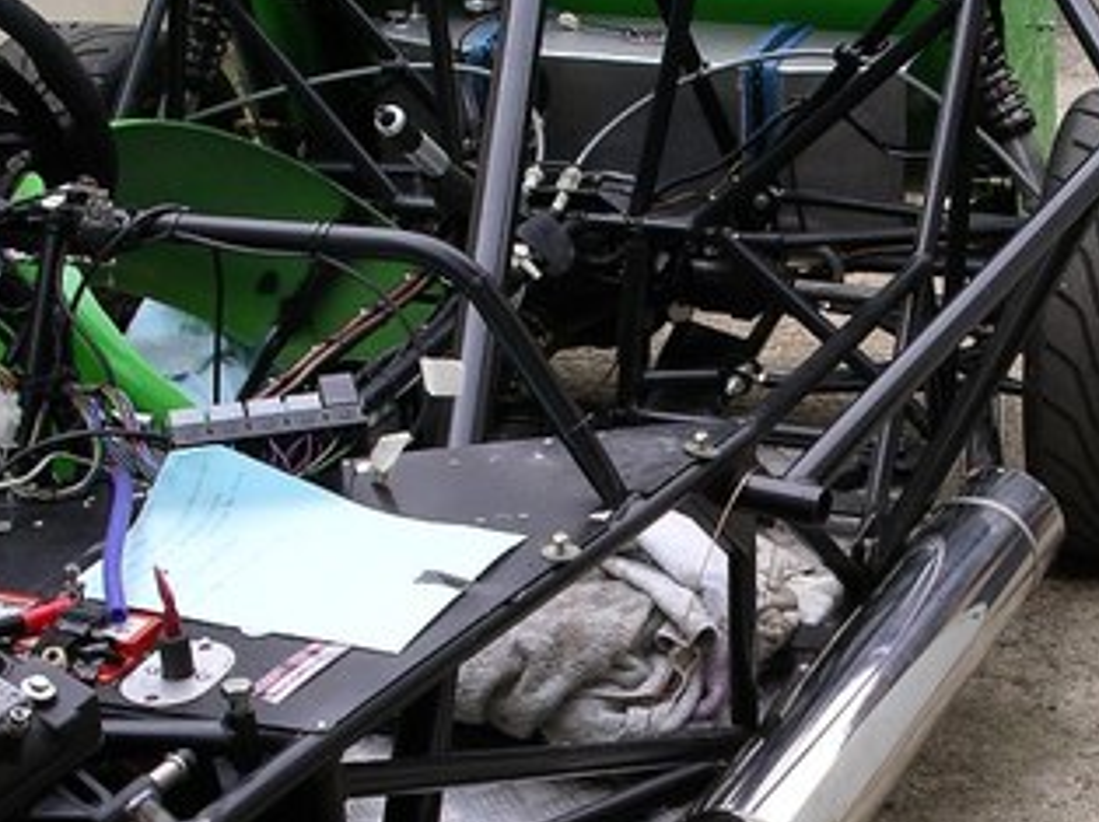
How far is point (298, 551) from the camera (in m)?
1.819
